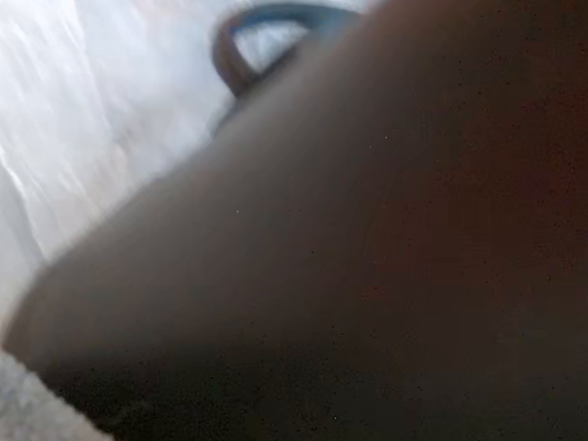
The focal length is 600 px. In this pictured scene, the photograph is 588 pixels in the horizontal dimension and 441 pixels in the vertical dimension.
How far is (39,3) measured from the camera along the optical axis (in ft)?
0.533

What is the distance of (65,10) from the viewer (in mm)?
168

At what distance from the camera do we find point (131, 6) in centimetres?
18.7

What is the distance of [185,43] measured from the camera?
199mm

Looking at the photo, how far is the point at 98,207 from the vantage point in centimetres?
15.0

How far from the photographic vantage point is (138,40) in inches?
7.26

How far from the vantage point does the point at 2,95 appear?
0.142 meters

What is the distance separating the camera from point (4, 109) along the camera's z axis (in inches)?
5.55
